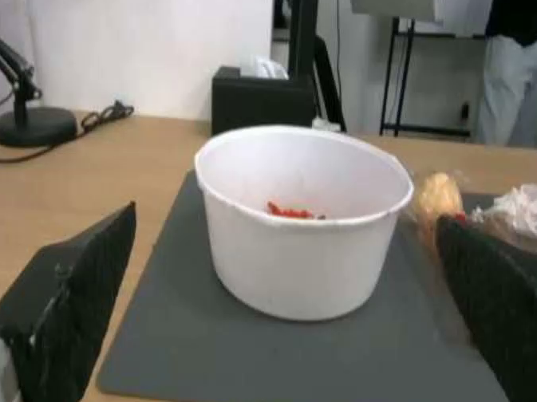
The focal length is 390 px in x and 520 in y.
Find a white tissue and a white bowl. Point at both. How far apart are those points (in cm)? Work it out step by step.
White tissue: at (527, 205), depth ≈ 53.5 cm
White bowl: at (295, 269), depth ≈ 34.3 cm
Offset in the image plane ≈ 34.6 cm
Depth offset = 53.5 − 34.3 = 19.2 cm
Distance = √(offset in the image plane² + depth offset²) = √(34.6² + 19.2²) = 39.6 cm
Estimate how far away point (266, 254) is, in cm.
34.3
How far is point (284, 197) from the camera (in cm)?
52.3
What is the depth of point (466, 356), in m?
0.353
